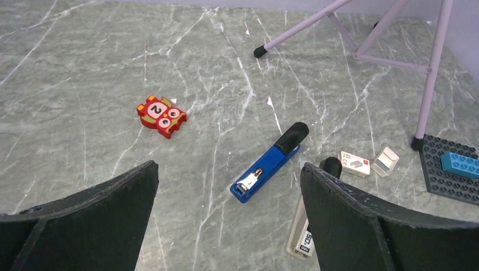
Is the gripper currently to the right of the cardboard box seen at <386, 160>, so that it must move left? no
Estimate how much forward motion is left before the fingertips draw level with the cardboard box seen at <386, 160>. Around 6.8 inches forward.
